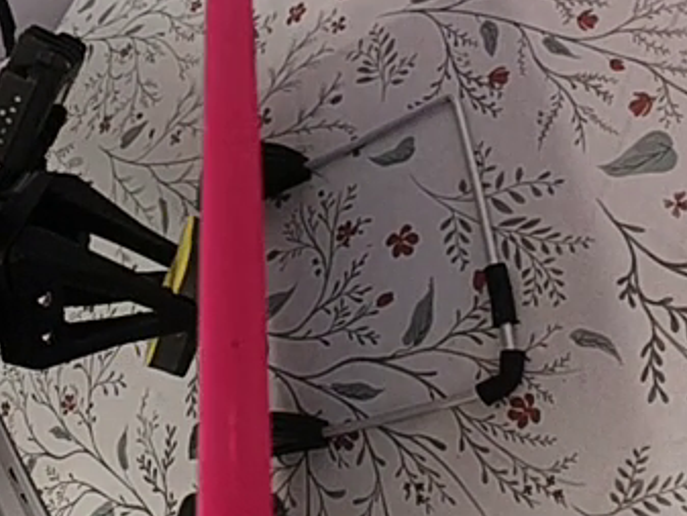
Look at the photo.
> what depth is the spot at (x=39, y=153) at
about 273 mm
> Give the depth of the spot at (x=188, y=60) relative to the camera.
about 507 mm
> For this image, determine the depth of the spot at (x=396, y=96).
about 369 mm
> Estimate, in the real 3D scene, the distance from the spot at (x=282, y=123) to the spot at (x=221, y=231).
about 357 mm
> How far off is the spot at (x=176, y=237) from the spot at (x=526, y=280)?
about 244 mm
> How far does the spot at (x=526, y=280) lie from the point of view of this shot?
about 292 mm
